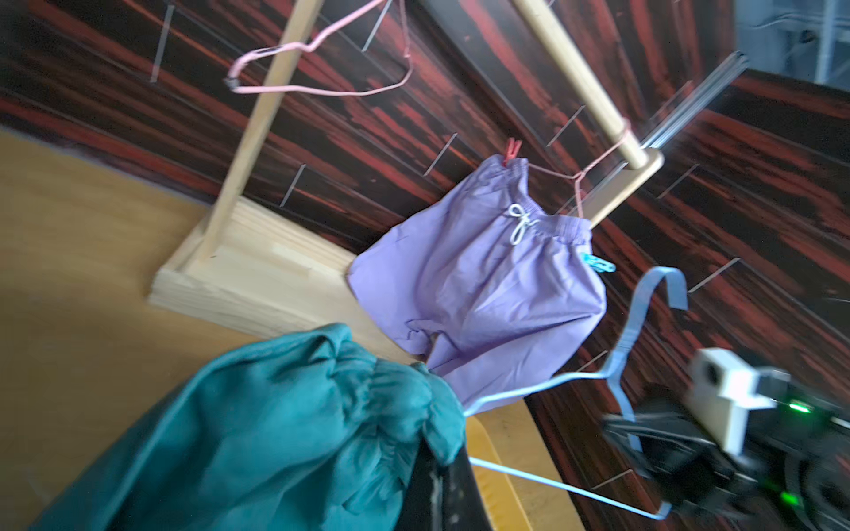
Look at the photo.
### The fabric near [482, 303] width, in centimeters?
Around 41.2cm.

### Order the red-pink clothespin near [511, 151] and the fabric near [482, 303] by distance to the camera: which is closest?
The fabric.

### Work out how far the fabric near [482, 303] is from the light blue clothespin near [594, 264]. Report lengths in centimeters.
Around 17.9cm.

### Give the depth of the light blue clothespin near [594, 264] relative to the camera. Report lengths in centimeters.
Around 44.7cm.

